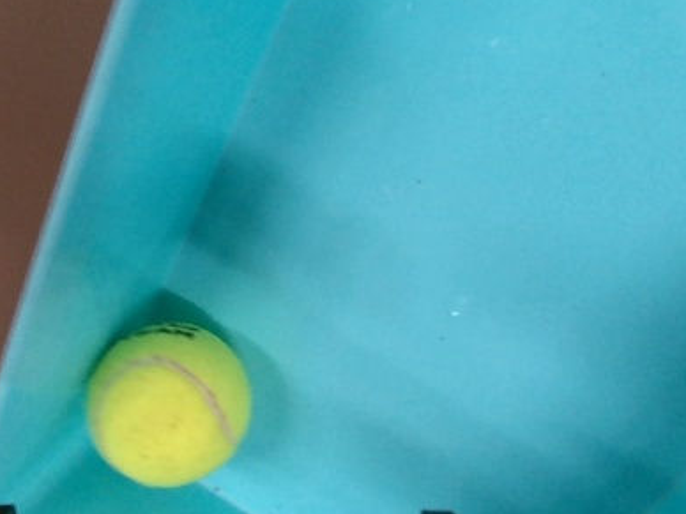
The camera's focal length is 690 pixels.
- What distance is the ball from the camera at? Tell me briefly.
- 25.5 cm.
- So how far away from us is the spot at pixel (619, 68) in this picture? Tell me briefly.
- Close to 23.3 cm.
